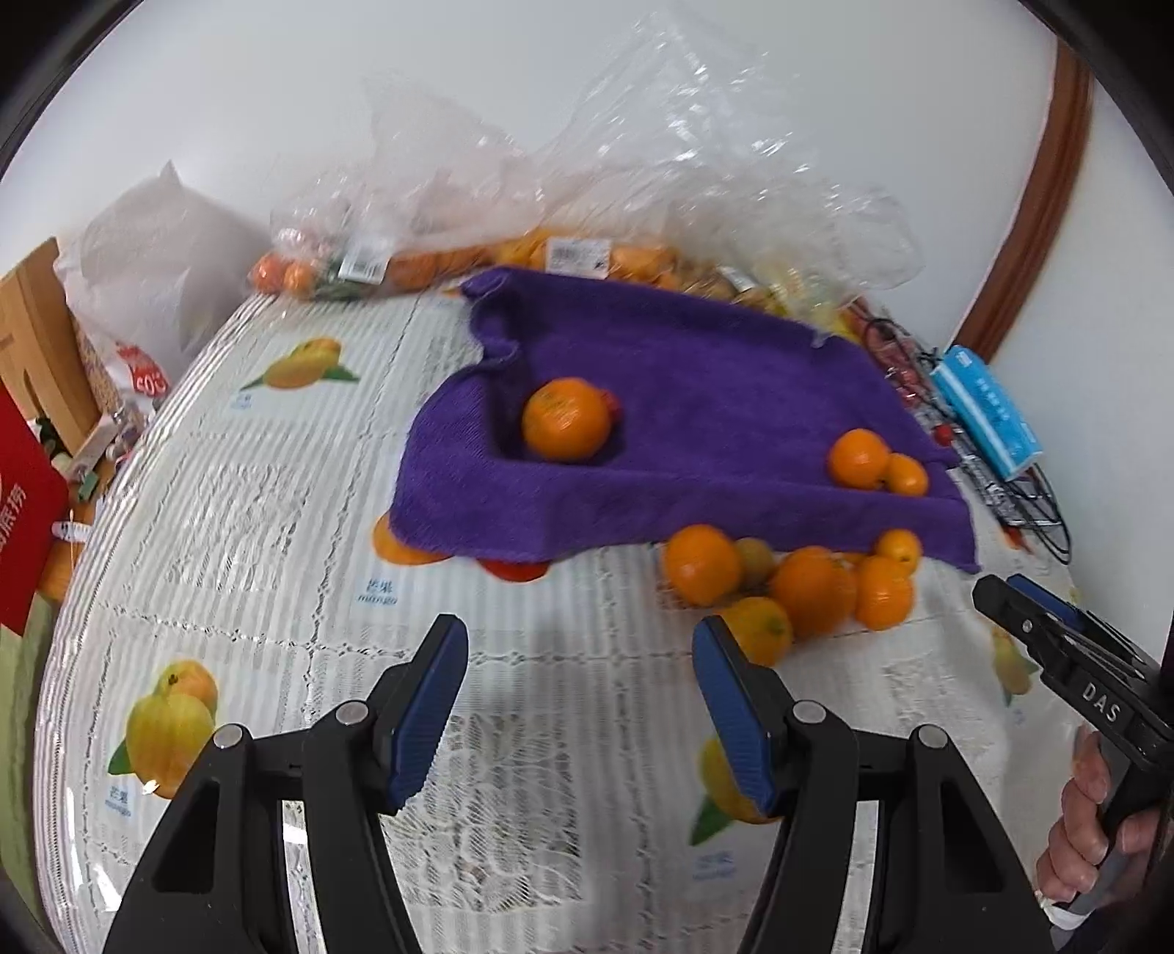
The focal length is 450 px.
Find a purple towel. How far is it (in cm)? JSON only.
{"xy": [735, 412], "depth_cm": 28.8}
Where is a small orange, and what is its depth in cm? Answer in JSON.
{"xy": [703, 568], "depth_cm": 18.0}
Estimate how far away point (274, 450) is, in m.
0.206
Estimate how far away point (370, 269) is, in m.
0.283
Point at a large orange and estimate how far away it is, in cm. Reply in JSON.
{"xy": [564, 419], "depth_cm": 20.5}
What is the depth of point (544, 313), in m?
0.309
